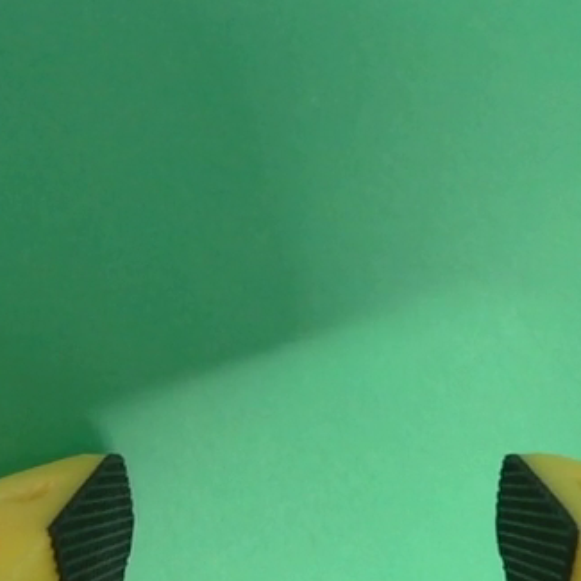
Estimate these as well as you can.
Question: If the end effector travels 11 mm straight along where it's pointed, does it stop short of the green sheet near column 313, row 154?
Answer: Yes.

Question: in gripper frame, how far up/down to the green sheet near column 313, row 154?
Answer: Up by 37 mm.

